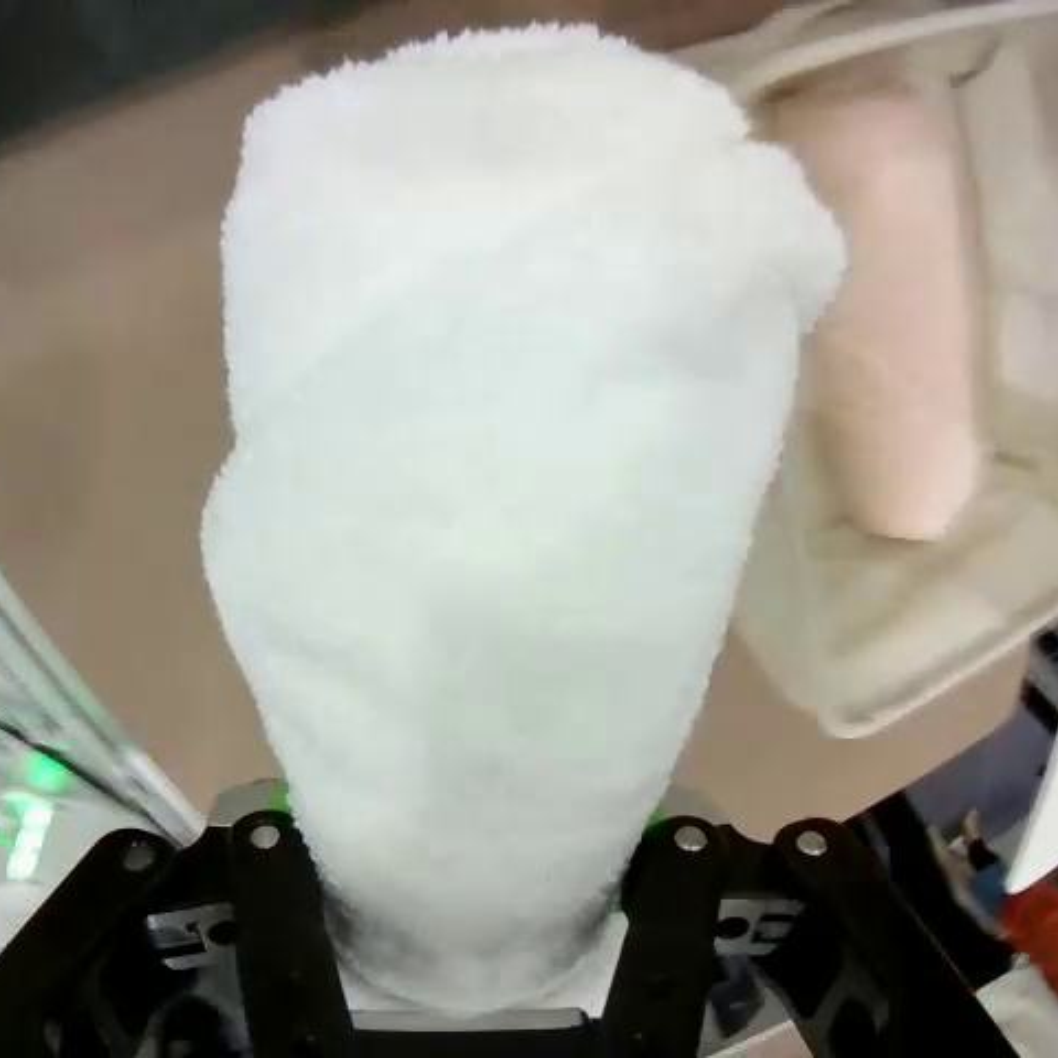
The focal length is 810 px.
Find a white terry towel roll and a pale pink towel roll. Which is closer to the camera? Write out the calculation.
White terry towel roll: pixel (510, 508), depth ≈ 7.8 cm
Pale pink towel roll: pixel (884, 331), depth ≈ 29.6 cm
Compare the depths: 7.8 < 29.6
Closer to the camera: white terry towel roll
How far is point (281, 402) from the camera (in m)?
0.083
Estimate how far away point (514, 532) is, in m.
0.079
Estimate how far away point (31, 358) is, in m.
0.294
